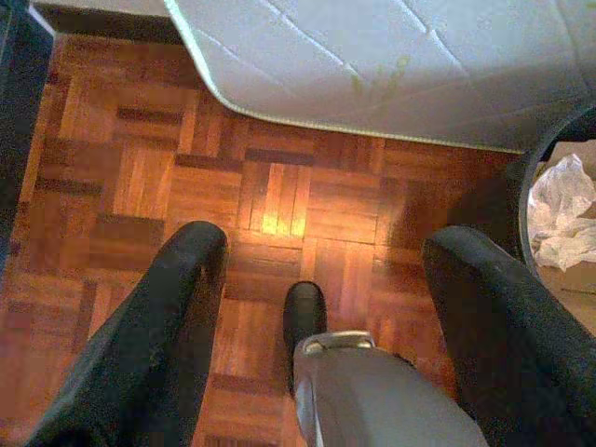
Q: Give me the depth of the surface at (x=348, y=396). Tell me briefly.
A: Approximately 201 millimetres.
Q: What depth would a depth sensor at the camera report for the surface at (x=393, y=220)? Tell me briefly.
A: Roughly 667 millimetres.
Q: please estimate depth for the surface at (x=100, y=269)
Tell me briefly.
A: Approximately 661 millimetres.
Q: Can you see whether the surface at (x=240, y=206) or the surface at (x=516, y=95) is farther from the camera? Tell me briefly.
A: The surface at (x=240, y=206) is the more distant one.
